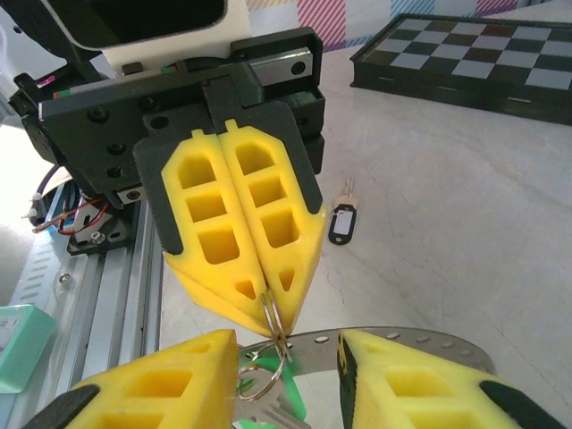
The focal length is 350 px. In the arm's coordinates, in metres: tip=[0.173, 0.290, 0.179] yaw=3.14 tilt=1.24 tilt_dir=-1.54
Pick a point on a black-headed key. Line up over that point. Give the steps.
Black-headed key: pixel (342, 222)
Spot straight below the gripper: below the image
Offset right in the image ≈ 0.040 m
Offset up in the image ≈ 0.194 m
Image right, in the arm's axes = (cos(yaw), sin(yaw)) = (cos(3.14), sin(3.14)) = (-1.000, 0.002)
Image up, in the arm's axes = (-sin(yaw), cos(yaw)) = (-0.002, -1.000)
Move = offset right · image right + offset up · image up = 0.040 · (-1.000, 0.002) + 0.194 · (-0.002, -1.000) = (-0.040, -0.194) m
New position = tip + move = (0.173, 0.290) + (-0.040, -0.194) = (0.133, 0.096) m
Length of the move = √((-0.040)² + (-0.194)²) = 0.198 m
Lined up already (within 0.02 m)? 0.198 ≥ 0.02, so no
